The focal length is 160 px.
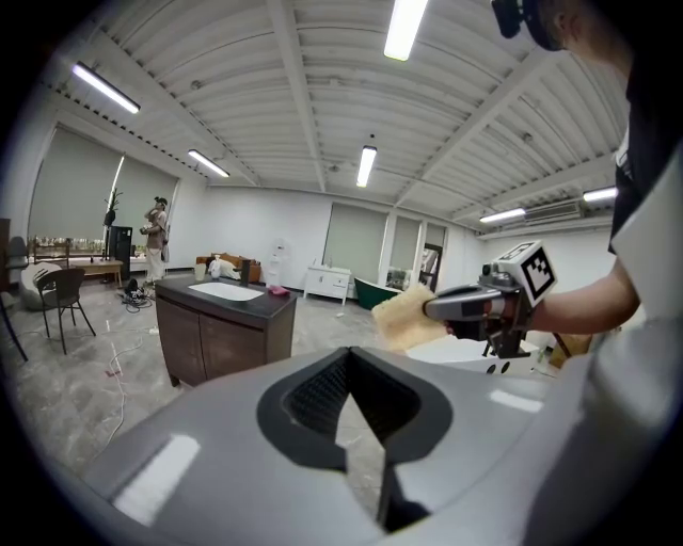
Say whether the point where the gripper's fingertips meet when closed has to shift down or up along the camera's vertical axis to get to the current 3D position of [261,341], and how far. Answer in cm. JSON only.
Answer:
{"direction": "down", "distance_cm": 25.5}

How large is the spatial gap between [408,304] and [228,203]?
17.934 feet

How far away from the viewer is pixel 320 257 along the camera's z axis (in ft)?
13.62

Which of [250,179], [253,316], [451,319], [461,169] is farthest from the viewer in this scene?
[250,179]

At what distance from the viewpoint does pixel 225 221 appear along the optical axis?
3928mm

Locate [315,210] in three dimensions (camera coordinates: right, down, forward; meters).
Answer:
(-0.780, -1.609, 4.081)

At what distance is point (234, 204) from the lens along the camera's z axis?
12.858 ft

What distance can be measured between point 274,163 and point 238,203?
184.2 centimetres

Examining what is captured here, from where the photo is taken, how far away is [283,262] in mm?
4099

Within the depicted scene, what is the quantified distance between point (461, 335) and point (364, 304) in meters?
3.58

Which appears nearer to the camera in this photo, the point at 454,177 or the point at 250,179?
the point at 454,177

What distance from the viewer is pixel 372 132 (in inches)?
71.90

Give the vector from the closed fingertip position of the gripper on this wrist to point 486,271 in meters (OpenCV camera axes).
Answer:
(0.210, -0.053, 0.091)

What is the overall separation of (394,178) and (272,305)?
132.16 inches

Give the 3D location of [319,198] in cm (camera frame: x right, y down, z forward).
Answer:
(-67.3, -193.8, 406.5)

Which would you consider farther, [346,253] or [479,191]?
[346,253]

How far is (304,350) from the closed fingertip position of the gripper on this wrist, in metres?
1.79

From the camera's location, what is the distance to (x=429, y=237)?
433.2 centimetres

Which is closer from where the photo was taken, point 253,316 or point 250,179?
point 253,316

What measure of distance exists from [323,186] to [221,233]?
324.6cm

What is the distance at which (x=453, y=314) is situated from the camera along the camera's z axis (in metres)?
0.18

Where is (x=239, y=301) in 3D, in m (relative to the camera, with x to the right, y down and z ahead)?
(-0.517, 0.149, 0.701)

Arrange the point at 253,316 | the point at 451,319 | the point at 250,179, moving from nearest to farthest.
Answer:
the point at 451,319 < the point at 253,316 < the point at 250,179

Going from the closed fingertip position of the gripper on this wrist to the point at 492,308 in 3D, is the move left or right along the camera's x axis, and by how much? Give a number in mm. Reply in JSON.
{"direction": "right", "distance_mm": 169}

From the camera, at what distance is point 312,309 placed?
3022 mm

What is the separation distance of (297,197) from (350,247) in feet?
6.54

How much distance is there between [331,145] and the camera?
2260mm
